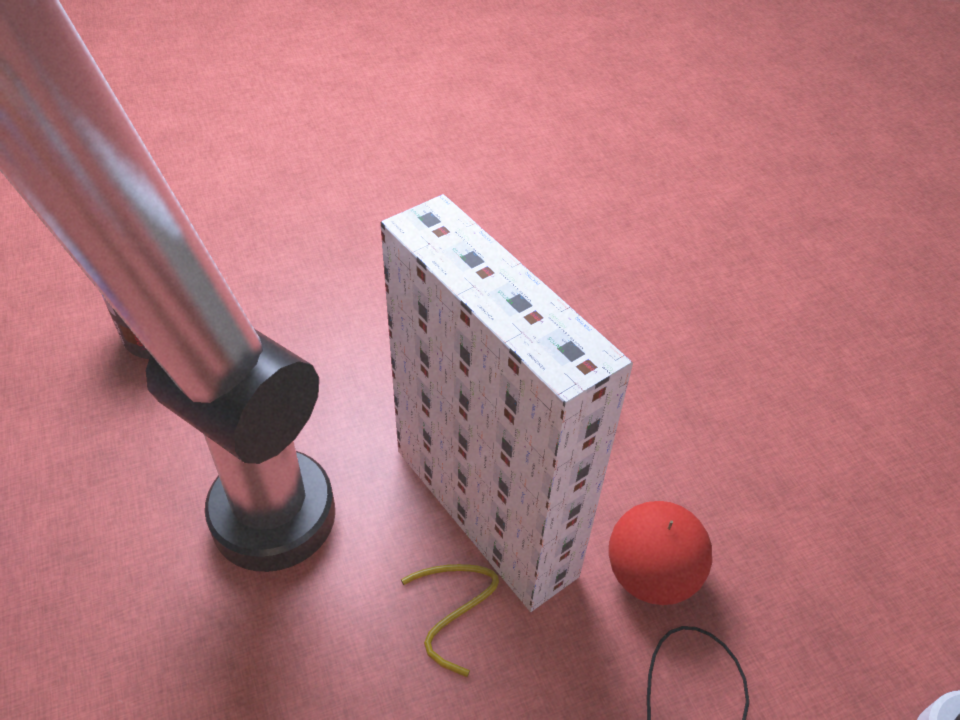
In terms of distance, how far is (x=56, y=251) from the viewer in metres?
0.98

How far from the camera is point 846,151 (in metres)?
1.15

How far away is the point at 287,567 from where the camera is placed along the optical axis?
72.3 cm

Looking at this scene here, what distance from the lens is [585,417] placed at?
52.6 cm

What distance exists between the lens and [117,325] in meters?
0.85

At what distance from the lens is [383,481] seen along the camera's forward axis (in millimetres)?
788

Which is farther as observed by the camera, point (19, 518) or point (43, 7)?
point (19, 518)

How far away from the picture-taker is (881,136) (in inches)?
46.46

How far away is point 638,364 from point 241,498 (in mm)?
428

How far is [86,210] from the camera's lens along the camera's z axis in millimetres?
411

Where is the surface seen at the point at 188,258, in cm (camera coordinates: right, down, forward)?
(-16.3, -5.7, 47.7)

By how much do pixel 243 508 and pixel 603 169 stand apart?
66.3cm

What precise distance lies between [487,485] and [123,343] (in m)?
0.44

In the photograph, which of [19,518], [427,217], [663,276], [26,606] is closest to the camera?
[427,217]

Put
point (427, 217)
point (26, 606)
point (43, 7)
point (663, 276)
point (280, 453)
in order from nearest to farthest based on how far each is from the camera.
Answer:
1. point (43, 7)
2. point (427, 217)
3. point (280, 453)
4. point (26, 606)
5. point (663, 276)

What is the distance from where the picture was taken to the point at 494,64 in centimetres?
127.7

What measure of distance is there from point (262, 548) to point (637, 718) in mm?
327

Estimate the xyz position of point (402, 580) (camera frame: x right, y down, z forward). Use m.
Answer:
(-0.065, 0.186, 0.717)

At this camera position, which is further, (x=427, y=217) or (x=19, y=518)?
(x=19, y=518)

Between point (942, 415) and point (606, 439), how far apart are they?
0.48m

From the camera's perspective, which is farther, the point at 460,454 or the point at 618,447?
the point at 618,447

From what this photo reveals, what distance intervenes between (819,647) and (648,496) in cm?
18.7

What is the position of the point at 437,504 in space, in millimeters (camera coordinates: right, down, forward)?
(-39, 131, 774)
